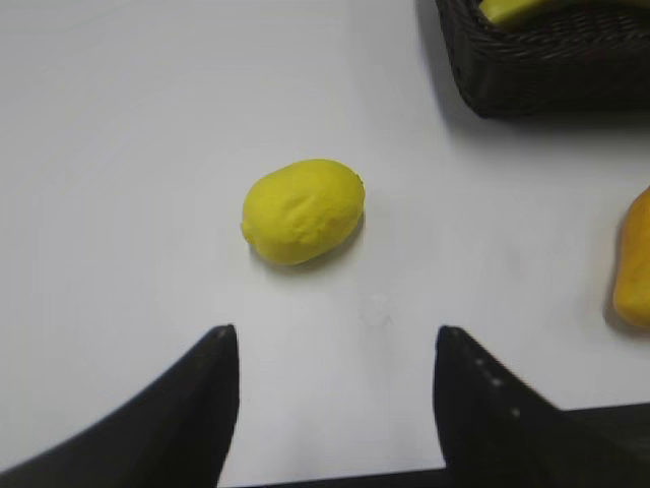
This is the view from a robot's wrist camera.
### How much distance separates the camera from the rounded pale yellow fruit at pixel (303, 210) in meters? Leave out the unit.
0.30

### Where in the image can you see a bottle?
can't see any bottle

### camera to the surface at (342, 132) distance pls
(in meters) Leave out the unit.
0.40

